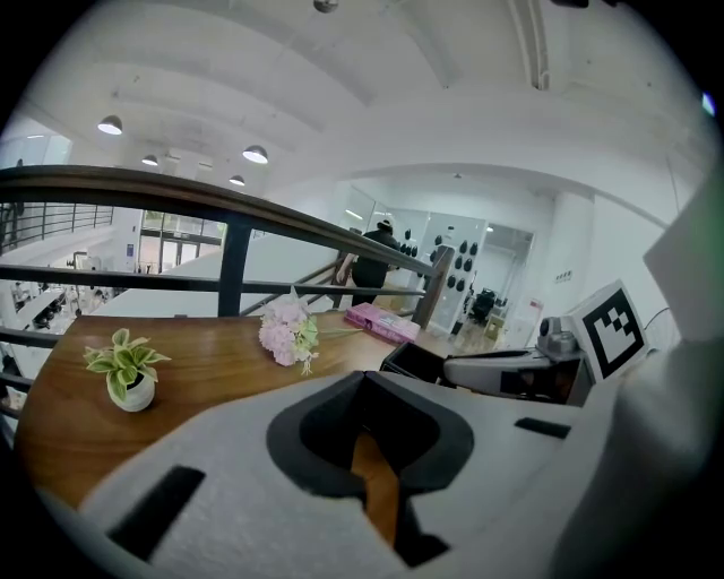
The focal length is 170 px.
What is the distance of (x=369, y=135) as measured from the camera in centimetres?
219.1

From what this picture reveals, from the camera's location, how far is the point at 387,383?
0.293 ft

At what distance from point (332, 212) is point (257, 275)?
82.43 inches

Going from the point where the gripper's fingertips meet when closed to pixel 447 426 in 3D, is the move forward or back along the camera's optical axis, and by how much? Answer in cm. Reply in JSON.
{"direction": "back", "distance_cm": 6.5}

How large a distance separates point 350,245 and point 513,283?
4303mm

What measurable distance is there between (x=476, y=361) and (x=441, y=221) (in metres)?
4.037

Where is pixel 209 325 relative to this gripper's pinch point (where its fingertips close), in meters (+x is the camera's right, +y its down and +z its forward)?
(-0.328, 0.026, 0.178)

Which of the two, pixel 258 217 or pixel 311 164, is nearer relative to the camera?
pixel 258 217

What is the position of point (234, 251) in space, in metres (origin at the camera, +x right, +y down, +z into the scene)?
(-0.317, -0.092, 0.368)

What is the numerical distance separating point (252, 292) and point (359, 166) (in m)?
2.716

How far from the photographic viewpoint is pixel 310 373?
27.7 cm

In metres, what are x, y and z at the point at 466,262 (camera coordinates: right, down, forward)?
(2.139, -0.509, 3.116)

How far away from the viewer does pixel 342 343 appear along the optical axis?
40.9cm

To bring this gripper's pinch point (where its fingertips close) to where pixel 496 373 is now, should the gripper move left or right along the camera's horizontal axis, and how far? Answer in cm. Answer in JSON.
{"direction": "right", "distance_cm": 10.7}

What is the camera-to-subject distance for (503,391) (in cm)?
10.5

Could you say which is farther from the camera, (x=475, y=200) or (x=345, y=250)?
(x=475, y=200)

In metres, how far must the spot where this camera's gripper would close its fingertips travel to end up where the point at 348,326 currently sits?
0.410

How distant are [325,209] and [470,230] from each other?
2.955 m

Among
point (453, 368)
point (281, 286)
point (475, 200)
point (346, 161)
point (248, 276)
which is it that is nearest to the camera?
point (453, 368)

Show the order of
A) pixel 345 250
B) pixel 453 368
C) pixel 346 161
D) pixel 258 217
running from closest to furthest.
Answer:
pixel 453 368
pixel 258 217
pixel 345 250
pixel 346 161

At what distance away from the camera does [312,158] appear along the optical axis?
10.311ft

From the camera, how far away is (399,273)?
3823 millimetres

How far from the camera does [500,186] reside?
2.473m

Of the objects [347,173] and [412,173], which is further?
[347,173]

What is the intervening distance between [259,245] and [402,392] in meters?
2.005

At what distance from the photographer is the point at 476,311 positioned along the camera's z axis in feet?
13.066

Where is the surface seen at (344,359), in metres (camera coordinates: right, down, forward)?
(-0.035, 0.153, 0.350)
